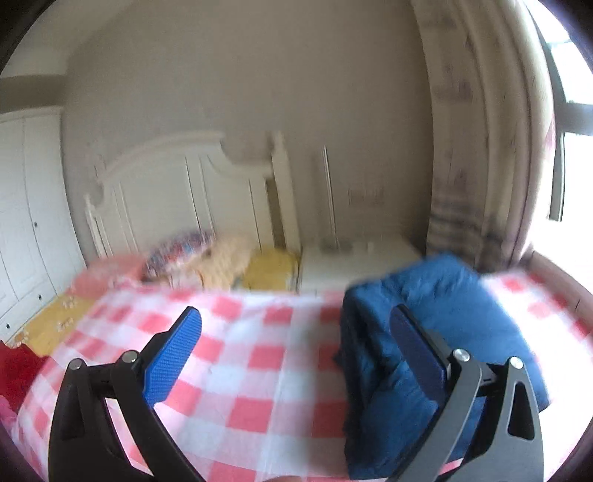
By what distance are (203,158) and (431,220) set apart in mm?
1122

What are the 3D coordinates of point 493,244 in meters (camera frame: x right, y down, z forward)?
(0.672, 0.003, 0.566)

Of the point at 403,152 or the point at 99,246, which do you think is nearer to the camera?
the point at 403,152

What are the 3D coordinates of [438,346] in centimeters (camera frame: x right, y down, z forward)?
(5.5, 4.0, 7.0)

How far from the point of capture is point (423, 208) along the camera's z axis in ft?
3.516

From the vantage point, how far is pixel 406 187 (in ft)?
3.440

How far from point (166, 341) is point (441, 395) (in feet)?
0.346

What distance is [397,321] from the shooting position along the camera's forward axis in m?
0.102

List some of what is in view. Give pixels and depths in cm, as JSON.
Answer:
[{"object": "white headboard", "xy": [178, 193], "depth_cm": 111.7}, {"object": "curtain", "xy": [478, 148], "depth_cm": 59.4}]

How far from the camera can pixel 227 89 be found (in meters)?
0.936

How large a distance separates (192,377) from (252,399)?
112 mm

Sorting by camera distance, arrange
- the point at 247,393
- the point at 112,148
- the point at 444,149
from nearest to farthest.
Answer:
the point at 247,393, the point at 444,149, the point at 112,148

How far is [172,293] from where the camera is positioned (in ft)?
1.560

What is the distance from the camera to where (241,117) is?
0.989 meters

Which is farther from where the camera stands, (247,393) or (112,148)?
(112,148)

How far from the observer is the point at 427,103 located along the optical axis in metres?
0.867

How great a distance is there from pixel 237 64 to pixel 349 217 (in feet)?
3.289

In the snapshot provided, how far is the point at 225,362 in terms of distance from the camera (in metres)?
0.345
